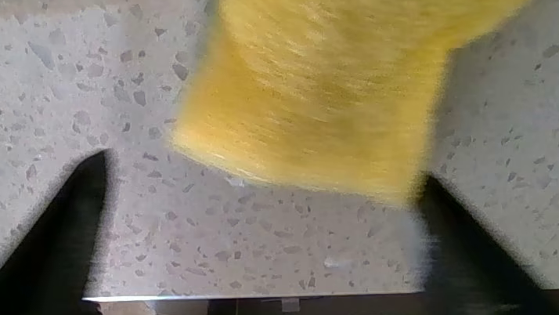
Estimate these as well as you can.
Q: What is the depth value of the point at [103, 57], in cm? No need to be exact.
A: 12 cm
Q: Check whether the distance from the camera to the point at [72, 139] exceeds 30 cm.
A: no
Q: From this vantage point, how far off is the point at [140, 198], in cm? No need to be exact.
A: 15 cm
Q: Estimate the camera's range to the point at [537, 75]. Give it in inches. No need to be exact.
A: 5 in
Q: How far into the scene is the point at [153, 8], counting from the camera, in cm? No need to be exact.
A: 12 cm
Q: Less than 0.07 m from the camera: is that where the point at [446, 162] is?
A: no
